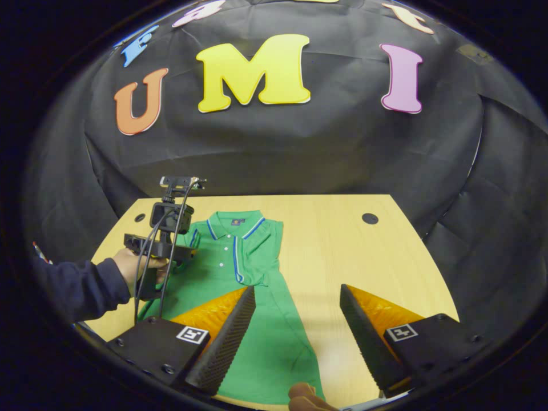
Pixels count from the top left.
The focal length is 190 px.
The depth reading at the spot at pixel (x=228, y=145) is 56.6 cm.
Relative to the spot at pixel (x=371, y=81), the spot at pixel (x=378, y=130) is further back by 10.7 cm.
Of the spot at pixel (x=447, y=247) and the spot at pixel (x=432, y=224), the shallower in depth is the spot at pixel (x=447, y=247).
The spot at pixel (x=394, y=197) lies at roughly 64.1 cm from the camera.
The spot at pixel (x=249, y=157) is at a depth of 59.2 cm.
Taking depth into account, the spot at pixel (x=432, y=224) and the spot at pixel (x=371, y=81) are 83.2 cm apart.
